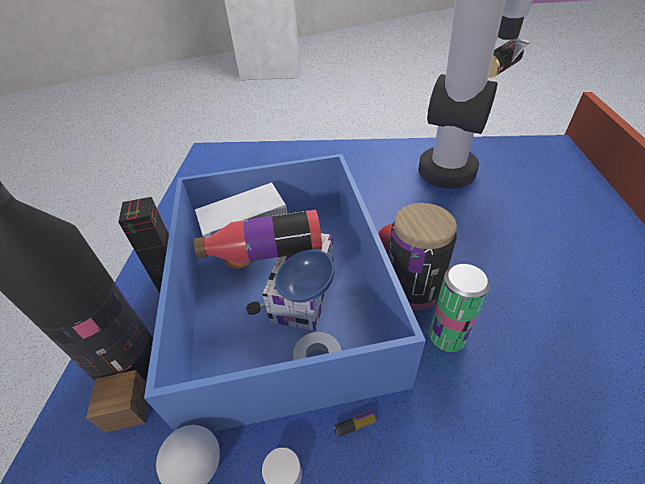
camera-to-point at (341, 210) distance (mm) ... 755
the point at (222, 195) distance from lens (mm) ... 693
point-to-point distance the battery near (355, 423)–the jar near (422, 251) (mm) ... 230
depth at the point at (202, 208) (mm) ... 630
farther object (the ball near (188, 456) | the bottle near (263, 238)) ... bottle
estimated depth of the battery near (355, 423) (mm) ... 450
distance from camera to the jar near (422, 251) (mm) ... 486
